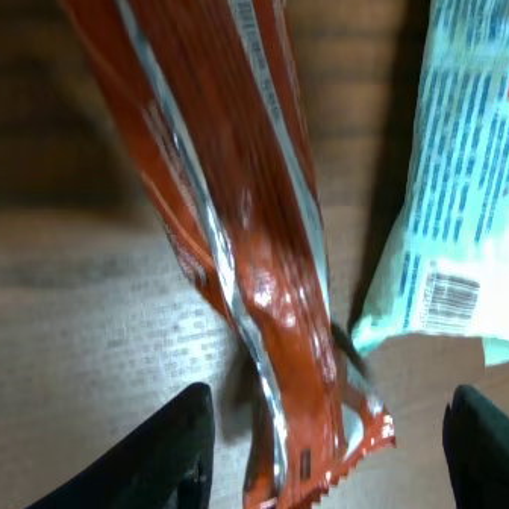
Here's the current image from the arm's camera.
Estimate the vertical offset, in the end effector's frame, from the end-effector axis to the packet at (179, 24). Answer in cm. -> 6.8 cm up
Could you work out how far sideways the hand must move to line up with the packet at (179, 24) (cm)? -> 2.3 cm to the left
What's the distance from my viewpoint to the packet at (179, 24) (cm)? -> 8.0 cm
